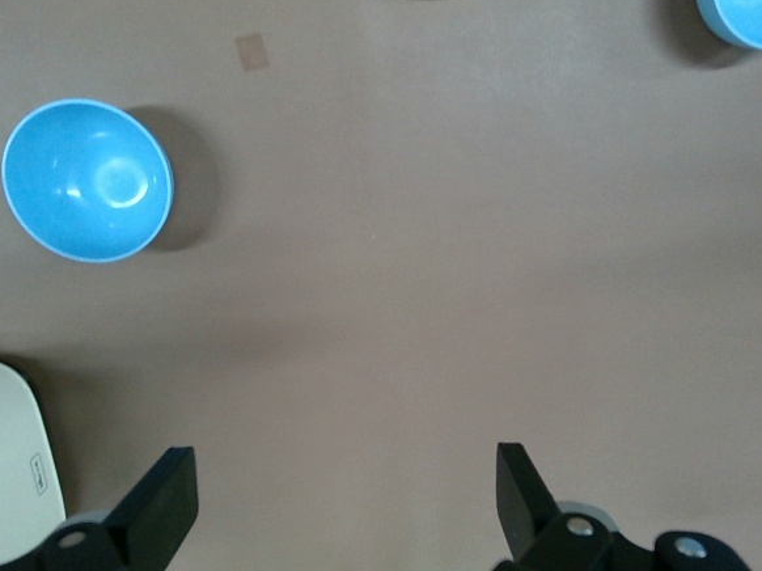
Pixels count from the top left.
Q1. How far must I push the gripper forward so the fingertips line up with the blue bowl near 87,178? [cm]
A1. 30.1

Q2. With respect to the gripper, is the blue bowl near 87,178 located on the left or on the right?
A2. left

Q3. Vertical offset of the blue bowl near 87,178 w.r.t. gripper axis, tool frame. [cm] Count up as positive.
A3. 11.2

